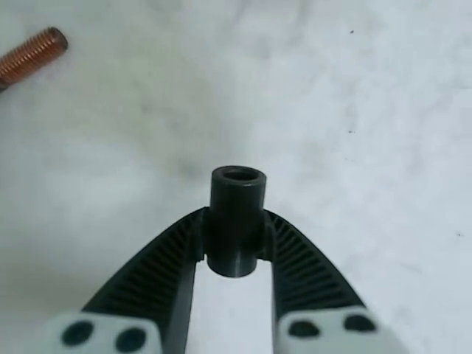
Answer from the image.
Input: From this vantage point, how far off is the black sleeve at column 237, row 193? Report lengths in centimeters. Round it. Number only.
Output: 11
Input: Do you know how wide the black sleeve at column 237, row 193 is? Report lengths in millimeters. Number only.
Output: 21
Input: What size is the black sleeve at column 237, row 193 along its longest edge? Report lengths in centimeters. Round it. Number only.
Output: 4
